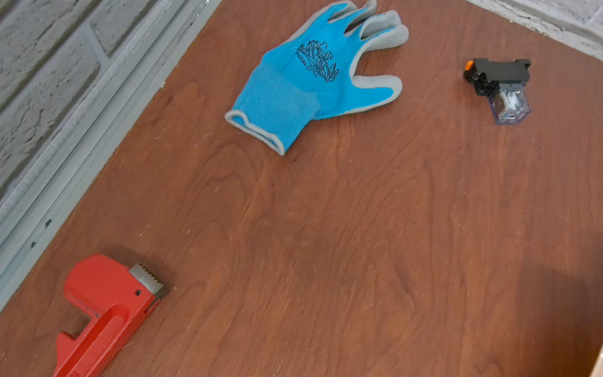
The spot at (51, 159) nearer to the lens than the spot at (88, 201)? no
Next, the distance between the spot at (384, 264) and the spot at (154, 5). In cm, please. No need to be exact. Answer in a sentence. My estimate is 39 cm.
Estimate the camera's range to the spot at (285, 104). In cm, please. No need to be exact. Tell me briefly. 32 cm from the camera.
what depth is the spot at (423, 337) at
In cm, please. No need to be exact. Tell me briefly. About 26 cm from the camera.
